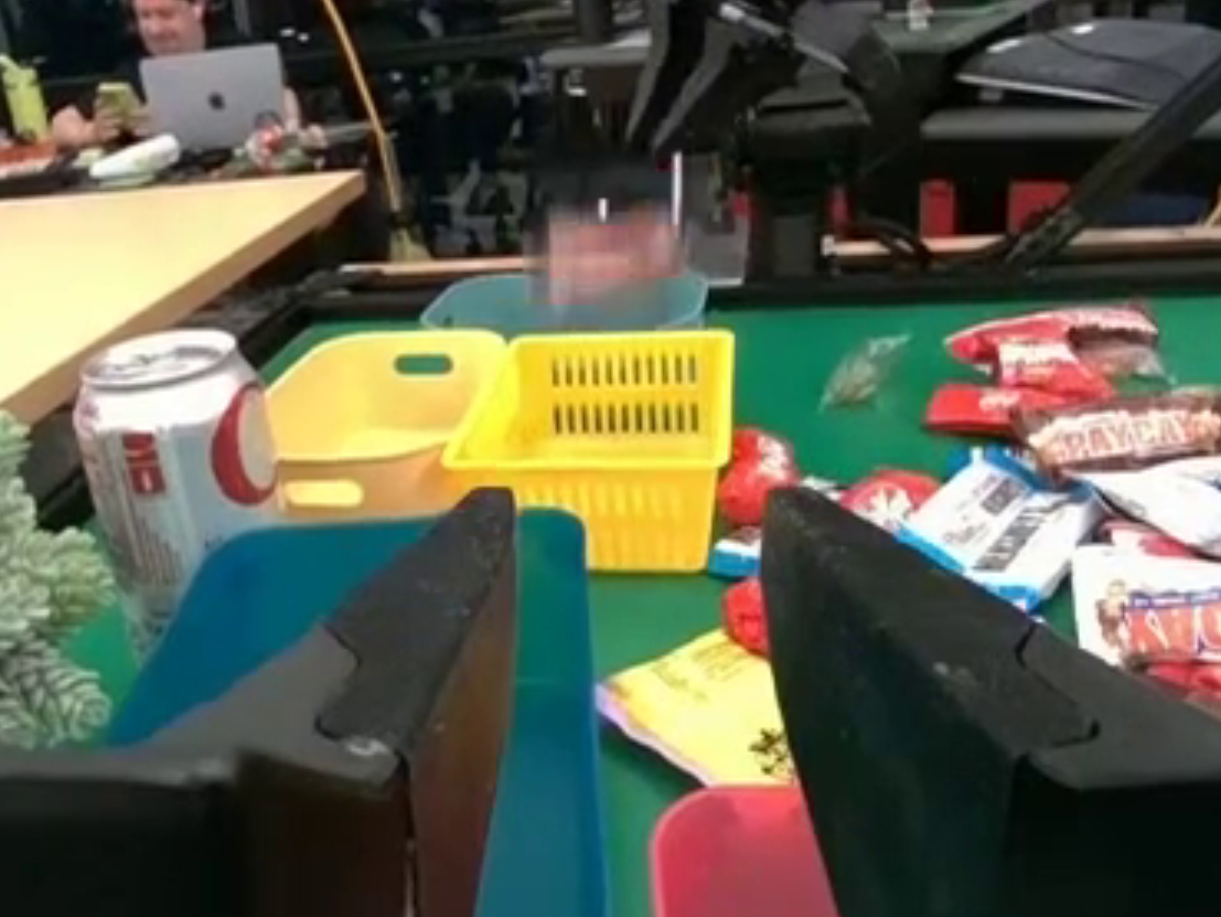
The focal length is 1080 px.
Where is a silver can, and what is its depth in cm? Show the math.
Location: (177, 441)
Edges: (98, 507), (277, 458)
Size in the image = sqrt((277 - 98)^2 + (507 - 458)^2) = 186 px
True size ≈ 6.3 cm
Distance from the camera = focal length * true size / size in the image = 1080 * 6.3 / 186 = 36.6 cm
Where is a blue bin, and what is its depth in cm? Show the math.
Location: (478, 296)
Edges: (431, 306), (703, 306)
Size in the image = 703 - 431 = 272 px
True size ≈ 16.2 cm
Distance from the camera = focal length * true size / size in the image = 1080 * 16.2 / 272 = 64.3 cm
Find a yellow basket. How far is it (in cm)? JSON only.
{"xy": [597, 432], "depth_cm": 56.0}
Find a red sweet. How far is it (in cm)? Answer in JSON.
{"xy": [736, 607], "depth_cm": 38.3}
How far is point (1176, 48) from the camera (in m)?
1.061
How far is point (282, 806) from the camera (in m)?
0.040
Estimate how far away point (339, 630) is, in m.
0.073
